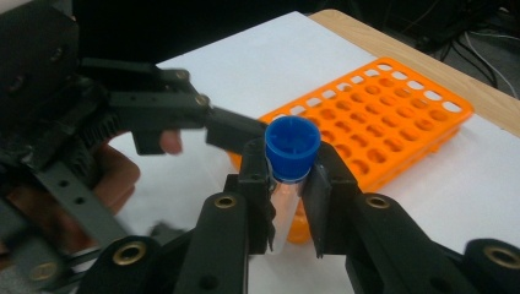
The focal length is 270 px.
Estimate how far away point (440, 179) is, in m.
0.280
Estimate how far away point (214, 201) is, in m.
0.070
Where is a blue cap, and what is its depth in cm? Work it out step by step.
Position in the image: (293, 165)
Edges: (293, 116), (293, 180)
Size in pixels = 180 - 116 = 64 px
Actual size: about 2.0 cm
Distance from the camera = focal length * actual size / size in pixels = 270 * 2.0 / 64 = 8.4 cm
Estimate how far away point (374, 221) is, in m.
0.062
